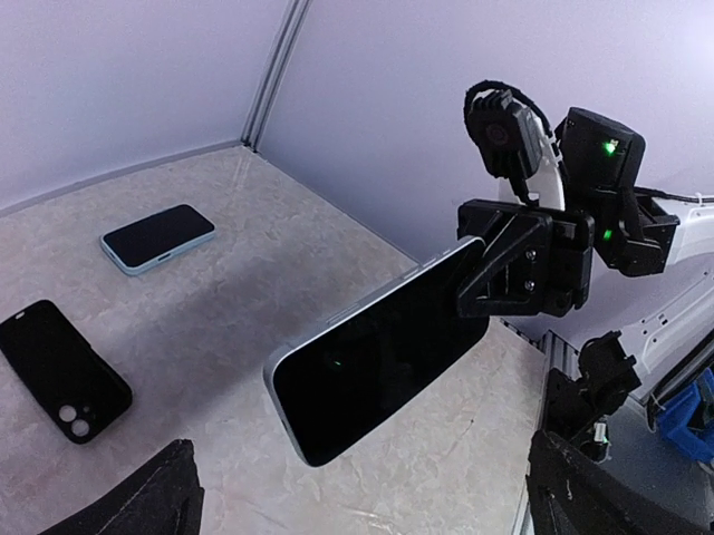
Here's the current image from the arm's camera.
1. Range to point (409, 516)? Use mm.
321 millimetres
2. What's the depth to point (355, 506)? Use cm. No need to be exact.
31 centimetres
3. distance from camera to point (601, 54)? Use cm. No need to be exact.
47 centimetres
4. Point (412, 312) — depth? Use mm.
189 millimetres
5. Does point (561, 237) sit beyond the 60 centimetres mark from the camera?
No
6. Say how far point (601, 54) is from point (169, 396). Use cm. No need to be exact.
73 centimetres
